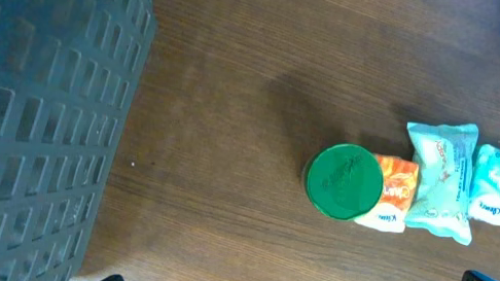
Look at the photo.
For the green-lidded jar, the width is 66mm.
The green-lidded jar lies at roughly 285mm from the camera.
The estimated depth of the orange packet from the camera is 339mm.
